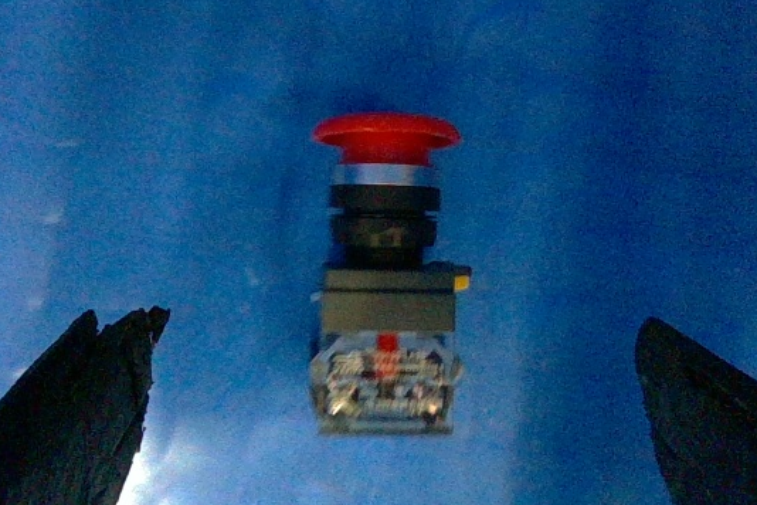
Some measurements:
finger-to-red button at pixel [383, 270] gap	5 cm
